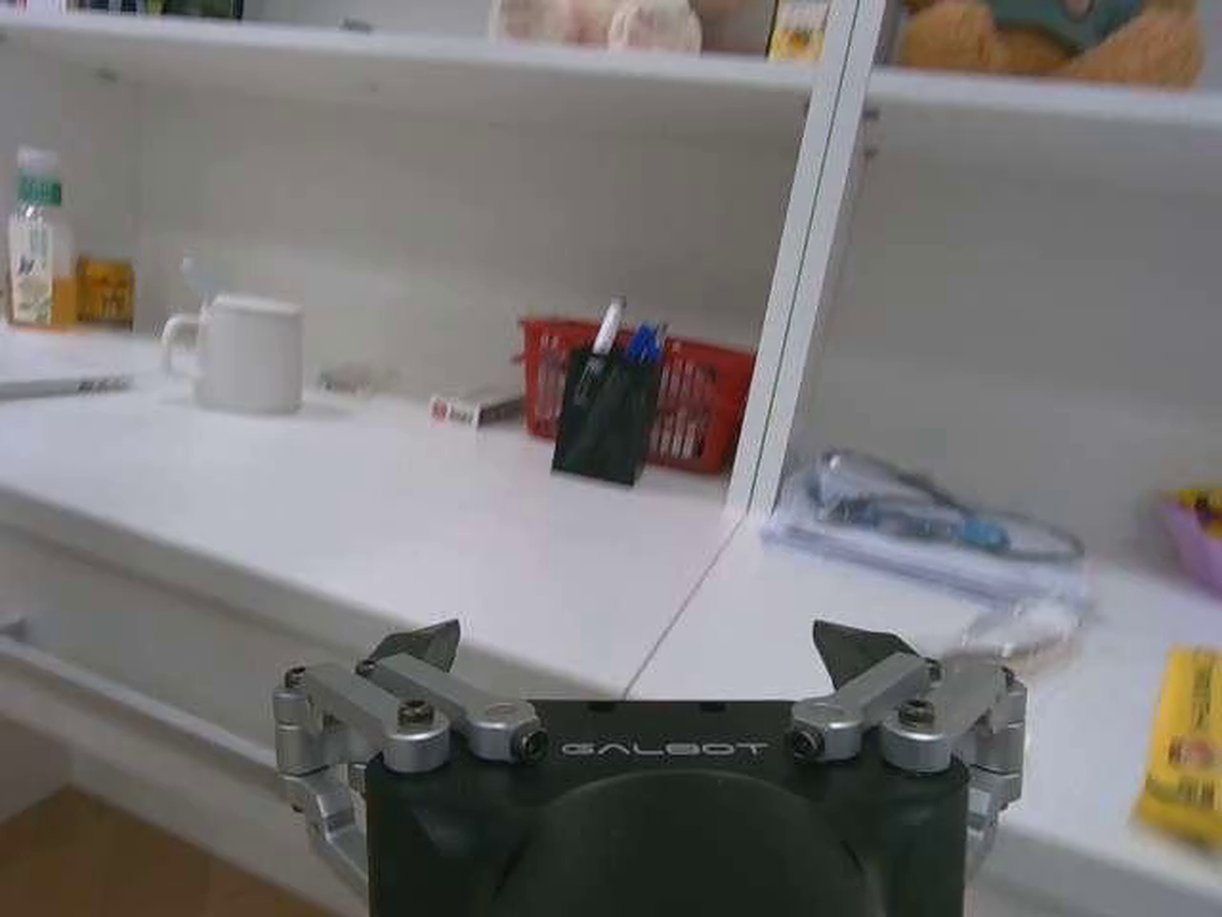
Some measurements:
Input: The black pen holder: how wide?
Output: It's about 3.0 in across.
